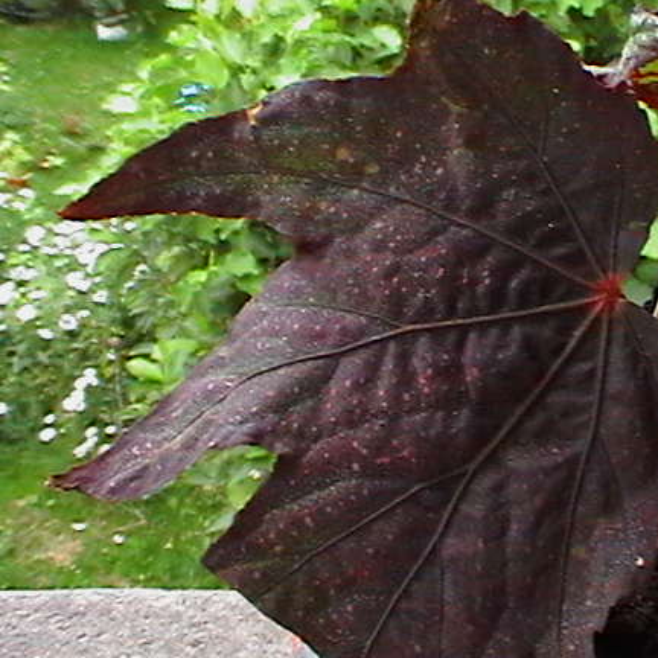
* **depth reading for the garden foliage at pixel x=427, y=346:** 21.9 inches
